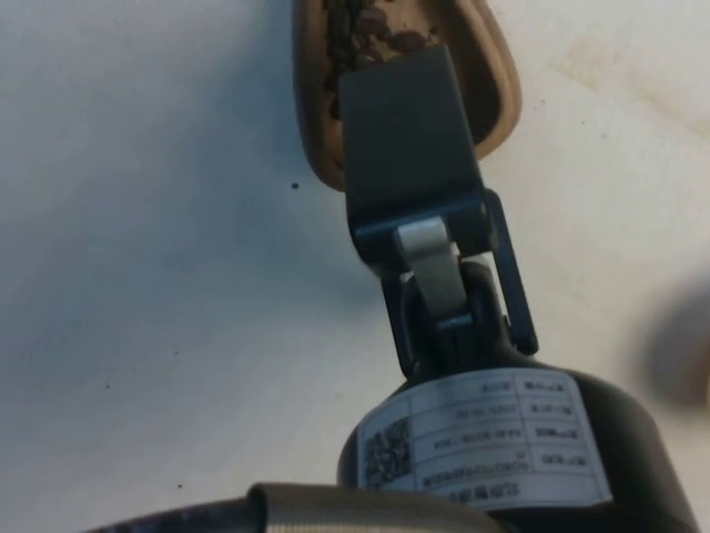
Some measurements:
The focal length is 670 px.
Estimate the real-world distance between the spot at column 580, row 150 and the spot at column 141, row 356. In millimeters, please. Roughly is fine. Answer in JSON. -> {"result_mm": 214}
What's the distance to the spot at column 548, row 220 from the camera position? In millimeters, please. Roughly is fine. Answer in JSON. -> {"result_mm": 298}
Can you tell how far the spot at column 318, row 320 is from the camera? In millimeters, please. Roughly is fine. Answer in JSON. -> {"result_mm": 313}
Depth to the spot at column 158, row 201, please. In millimeters, please. Roughly is fine. Answer in JSON. -> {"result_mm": 270}
Need to know the nearer one: the spot at column 580, row 150 or the spot at column 212, row 388. Answer in JSON. -> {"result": "spot at column 580, row 150"}
What is the depth value of the spot at column 141, row 356? In millimeters, please. Roughly is fine. Answer in JSON. -> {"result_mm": 313}
